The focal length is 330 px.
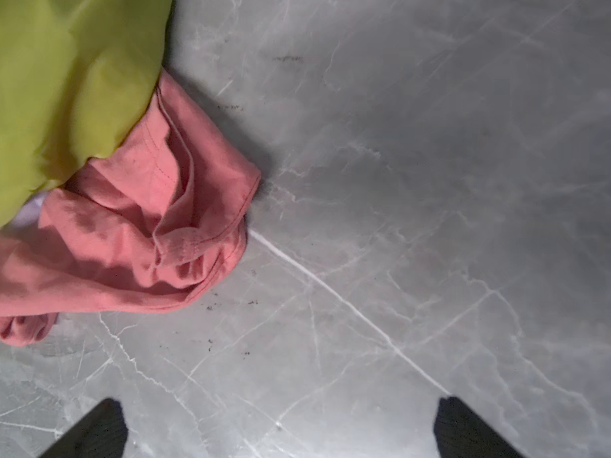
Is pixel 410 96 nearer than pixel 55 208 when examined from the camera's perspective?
Yes

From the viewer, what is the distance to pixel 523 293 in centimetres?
15.0

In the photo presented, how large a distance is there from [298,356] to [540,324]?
108mm

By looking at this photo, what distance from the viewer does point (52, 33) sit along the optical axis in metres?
0.15

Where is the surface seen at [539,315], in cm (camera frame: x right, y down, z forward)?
(9.6, 3.4, 14.8)

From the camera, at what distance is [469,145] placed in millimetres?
159

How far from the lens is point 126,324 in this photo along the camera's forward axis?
21.6 cm

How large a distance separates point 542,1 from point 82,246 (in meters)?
0.26

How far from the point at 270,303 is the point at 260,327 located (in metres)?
0.01

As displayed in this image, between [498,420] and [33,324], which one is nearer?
[498,420]

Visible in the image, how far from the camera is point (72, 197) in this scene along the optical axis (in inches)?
7.67

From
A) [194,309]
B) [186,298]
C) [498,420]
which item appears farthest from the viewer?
[194,309]

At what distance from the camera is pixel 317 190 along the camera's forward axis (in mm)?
180

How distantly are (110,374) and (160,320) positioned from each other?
0.06 metres

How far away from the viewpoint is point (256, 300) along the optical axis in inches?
7.40

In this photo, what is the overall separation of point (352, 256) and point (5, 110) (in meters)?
0.18

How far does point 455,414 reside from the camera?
87 millimetres

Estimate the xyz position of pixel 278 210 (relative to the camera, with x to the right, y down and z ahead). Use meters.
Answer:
(-0.015, -0.010, 0.186)

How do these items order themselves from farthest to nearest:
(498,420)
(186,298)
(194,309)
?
(194,309)
(186,298)
(498,420)

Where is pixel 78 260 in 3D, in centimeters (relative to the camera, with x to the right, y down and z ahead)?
(-13.8, 1.8, 19.1)

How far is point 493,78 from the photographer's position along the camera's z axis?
0.16m

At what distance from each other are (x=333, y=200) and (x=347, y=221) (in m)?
0.01

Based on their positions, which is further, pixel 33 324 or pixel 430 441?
pixel 33 324
